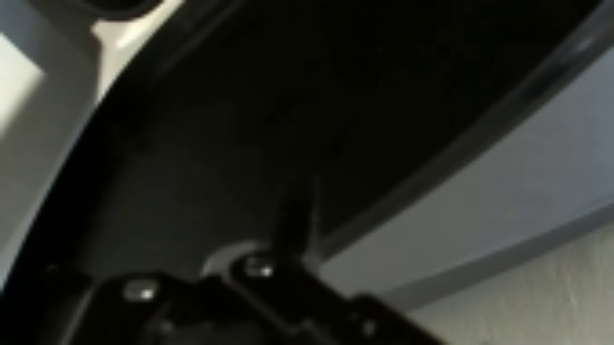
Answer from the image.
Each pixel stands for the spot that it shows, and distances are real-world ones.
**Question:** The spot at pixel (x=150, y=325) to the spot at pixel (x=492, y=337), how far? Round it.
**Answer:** ~47 centimetres

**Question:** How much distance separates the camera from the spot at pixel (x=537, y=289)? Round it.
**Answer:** ~53 centimetres

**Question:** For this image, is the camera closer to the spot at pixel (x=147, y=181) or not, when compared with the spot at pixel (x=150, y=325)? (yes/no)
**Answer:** no

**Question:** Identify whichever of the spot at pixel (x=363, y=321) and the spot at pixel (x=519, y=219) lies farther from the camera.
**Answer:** the spot at pixel (x=519, y=219)

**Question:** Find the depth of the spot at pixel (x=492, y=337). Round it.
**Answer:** ~53 centimetres

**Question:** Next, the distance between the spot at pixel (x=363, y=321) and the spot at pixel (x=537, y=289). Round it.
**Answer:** ~48 centimetres

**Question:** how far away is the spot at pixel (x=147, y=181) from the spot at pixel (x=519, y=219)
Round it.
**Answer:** ~26 centimetres

